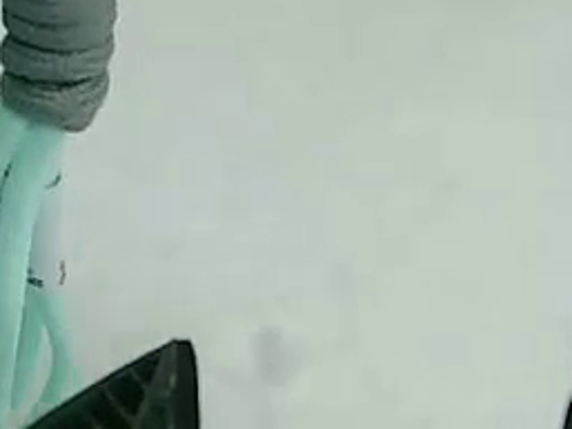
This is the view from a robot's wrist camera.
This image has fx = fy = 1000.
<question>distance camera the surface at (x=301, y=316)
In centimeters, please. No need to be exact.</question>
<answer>About 29 cm</answer>
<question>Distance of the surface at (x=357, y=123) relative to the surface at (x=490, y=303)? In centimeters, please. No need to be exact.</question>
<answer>About 8 cm</answer>
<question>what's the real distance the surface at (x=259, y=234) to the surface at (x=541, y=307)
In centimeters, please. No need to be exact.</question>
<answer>About 9 cm</answer>
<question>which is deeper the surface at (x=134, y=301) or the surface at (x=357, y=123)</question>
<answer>The surface at (x=357, y=123)</answer>
